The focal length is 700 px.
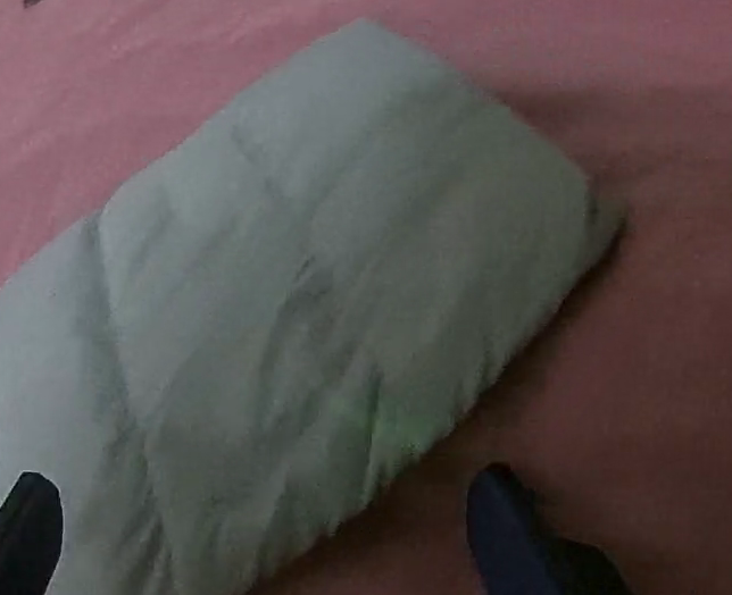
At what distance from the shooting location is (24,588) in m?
0.085

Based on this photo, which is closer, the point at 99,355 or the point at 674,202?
the point at 674,202

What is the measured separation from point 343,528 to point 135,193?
0.366ft

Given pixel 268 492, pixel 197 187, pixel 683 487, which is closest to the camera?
pixel 683 487

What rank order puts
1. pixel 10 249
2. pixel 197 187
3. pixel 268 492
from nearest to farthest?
pixel 268 492, pixel 197 187, pixel 10 249

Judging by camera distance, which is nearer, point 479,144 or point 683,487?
point 683,487

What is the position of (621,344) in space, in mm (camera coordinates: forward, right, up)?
(115, 44, -8)

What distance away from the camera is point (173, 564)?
0.406 ft

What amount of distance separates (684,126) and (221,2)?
0.177 m

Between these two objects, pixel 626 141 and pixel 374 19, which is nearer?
pixel 626 141

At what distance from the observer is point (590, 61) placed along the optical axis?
150mm

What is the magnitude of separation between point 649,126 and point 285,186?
0.276 feet

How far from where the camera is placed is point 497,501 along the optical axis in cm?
9.9

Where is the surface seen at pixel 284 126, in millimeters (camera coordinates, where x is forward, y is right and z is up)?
(176, -20, 44)

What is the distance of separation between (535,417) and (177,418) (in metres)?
0.072

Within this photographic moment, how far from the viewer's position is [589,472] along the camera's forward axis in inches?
4.21

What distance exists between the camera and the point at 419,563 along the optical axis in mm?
110

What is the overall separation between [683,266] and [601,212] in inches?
0.76

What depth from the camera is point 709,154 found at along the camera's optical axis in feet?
0.411

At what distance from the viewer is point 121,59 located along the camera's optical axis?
0.253m

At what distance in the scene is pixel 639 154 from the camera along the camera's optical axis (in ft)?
0.434

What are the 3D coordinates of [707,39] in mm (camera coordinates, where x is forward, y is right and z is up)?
(139, 80, 58)

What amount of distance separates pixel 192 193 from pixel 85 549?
9.2 cm
